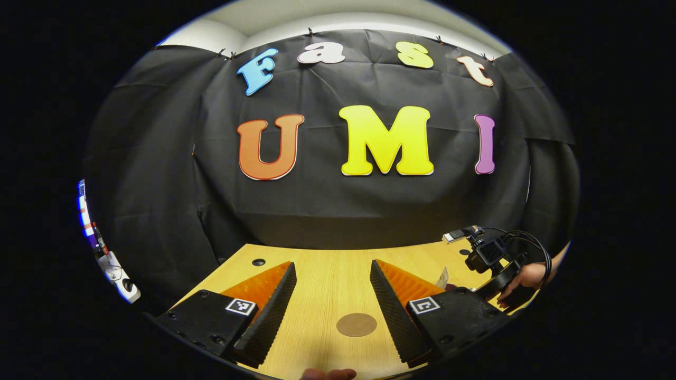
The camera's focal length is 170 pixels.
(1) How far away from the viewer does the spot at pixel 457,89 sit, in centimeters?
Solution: Its depth is about 43.4 centimeters.
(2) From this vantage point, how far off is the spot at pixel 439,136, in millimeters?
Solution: Maybe 514 millimeters.
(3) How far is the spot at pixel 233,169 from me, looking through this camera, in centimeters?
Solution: The spot at pixel 233,169 sits about 58.8 centimeters away.
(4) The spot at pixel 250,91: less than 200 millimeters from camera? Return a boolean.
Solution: False
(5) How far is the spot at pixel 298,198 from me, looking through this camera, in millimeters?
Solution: Roughly 593 millimeters.
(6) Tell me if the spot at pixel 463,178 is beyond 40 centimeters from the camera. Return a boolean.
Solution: True
